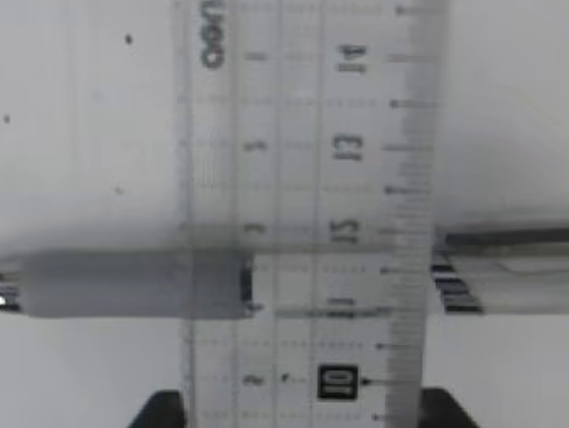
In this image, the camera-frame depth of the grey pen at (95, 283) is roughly 0.146 m.
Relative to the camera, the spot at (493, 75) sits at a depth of 0.140 m.
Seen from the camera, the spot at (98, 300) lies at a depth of 0.146 m.
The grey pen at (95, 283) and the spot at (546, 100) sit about 0.084 m from each other.
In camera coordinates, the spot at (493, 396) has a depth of 0.158 m.
